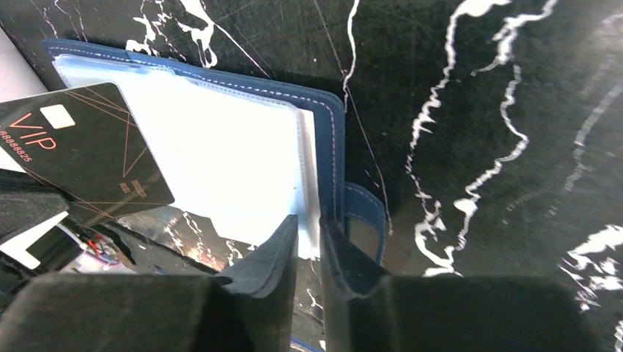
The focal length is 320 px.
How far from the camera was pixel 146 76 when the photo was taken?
133 mm

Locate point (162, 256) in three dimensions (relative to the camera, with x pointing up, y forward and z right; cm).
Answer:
(-9.0, 35.5, -16.7)

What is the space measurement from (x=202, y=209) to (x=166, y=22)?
110 millimetres

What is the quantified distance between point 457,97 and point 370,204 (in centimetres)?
5.8

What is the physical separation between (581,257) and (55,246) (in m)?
0.519

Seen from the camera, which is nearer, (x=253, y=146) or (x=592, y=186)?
(x=592, y=186)

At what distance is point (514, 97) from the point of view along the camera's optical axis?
8.3 centimetres

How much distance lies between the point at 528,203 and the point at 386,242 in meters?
0.063

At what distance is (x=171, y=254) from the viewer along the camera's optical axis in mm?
337

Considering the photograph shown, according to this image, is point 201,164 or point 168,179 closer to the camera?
point 201,164

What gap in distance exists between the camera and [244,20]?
0.104m

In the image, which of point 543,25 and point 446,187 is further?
point 446,187

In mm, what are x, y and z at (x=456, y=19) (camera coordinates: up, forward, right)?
(38, 77, 35)

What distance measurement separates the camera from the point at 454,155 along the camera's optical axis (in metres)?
0.103

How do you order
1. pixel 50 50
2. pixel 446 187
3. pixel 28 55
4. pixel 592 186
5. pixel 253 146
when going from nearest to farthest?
pixel 592 186 → pixel 446 187 → pixel 253 146 → pixel 50 50 → pixel 28 55

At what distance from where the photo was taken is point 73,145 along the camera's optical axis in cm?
15.2

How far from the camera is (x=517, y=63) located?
3.06 inches

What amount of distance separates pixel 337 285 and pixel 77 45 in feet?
0.531

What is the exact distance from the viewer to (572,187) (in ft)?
0.302

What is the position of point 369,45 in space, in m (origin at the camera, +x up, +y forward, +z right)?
(0.037, 0.091, 0.017)

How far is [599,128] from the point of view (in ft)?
0.259

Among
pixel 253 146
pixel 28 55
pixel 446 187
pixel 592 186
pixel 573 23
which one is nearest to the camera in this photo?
pixel 573 23

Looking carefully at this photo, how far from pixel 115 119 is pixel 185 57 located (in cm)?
5.4
